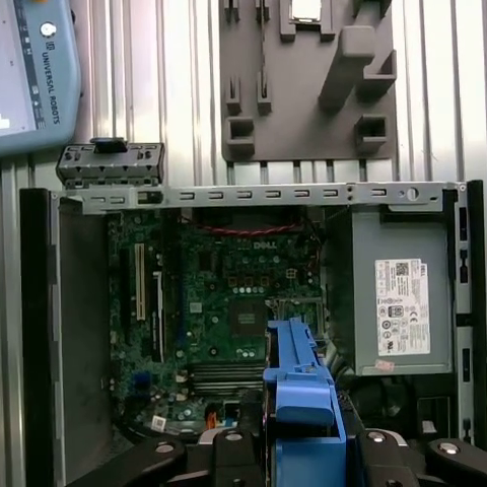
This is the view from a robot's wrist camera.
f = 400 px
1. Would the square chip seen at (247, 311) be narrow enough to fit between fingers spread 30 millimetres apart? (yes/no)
No
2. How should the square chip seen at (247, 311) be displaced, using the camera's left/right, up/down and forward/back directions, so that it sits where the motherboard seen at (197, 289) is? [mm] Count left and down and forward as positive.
(57, -25, 1)
